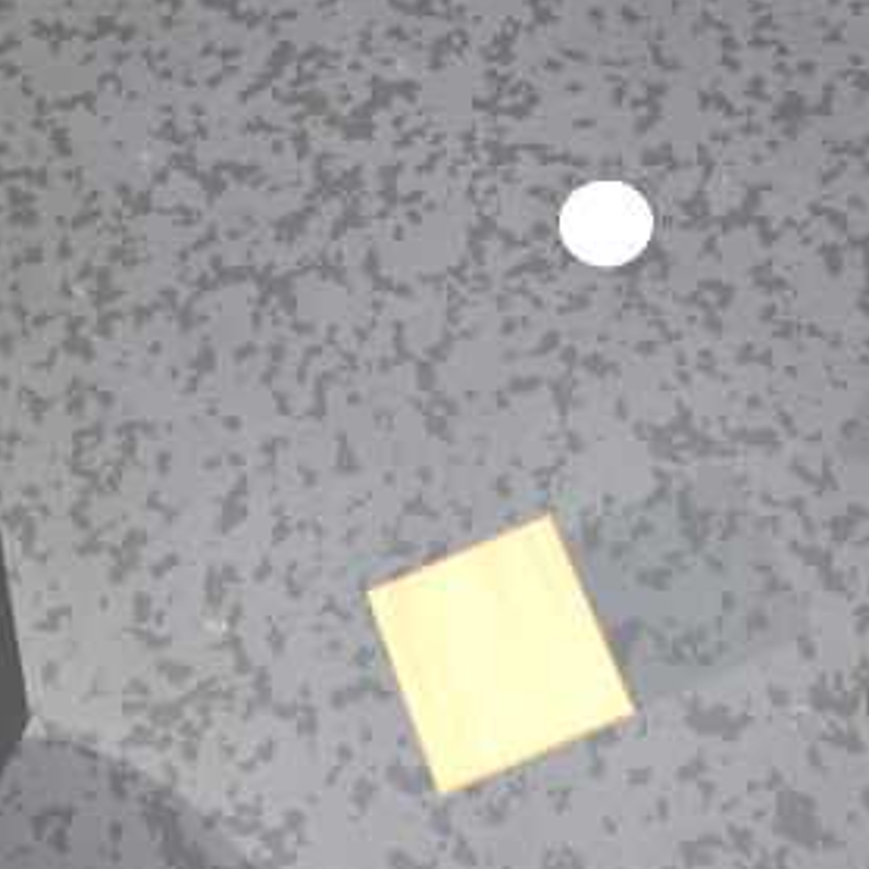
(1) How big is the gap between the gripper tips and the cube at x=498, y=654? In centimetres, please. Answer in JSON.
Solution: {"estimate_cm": 8.1}
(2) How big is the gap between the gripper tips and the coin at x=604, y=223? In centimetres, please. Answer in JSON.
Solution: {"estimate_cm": 15.1}
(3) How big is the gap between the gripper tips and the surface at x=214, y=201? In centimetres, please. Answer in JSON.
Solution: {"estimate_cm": 17.4}
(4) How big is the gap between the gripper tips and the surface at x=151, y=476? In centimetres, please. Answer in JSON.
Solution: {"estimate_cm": 14.8}
